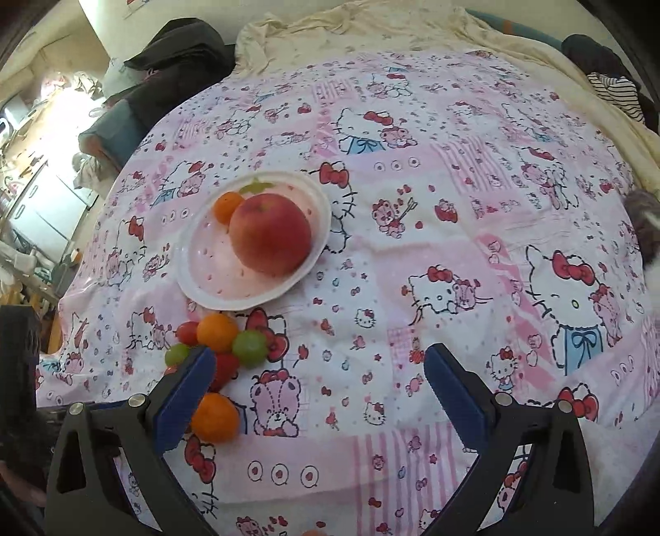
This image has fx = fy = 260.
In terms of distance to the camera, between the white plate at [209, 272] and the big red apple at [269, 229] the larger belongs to the white plate.
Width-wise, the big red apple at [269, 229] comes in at 7.7 cm.
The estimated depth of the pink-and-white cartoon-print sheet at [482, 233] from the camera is 22.0 cm.
